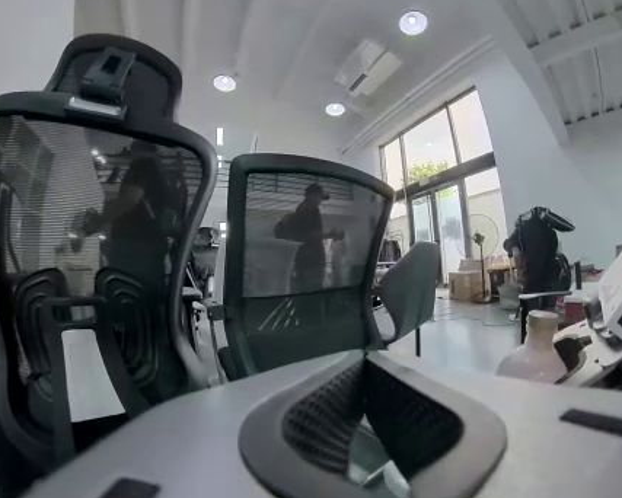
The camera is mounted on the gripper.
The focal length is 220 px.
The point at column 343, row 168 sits 21.1 in from the camera.
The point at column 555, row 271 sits 59.7 in from the camera.
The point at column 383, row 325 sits 36.0 in from the camera.
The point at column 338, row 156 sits 267.1 in from the camera.
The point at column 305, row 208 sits 21.4 in from the camera.
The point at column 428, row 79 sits 139.1 in from the camera.
